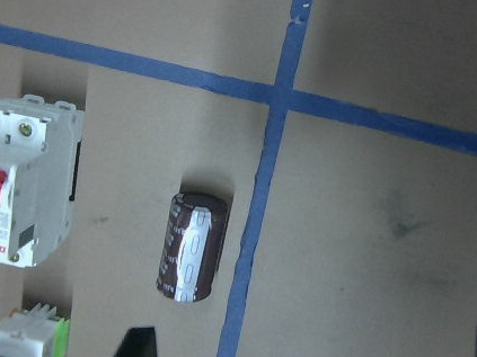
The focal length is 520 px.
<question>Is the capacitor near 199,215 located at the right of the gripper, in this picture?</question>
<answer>nope</answer>
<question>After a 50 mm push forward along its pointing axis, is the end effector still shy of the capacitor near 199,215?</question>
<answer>yep</answer>
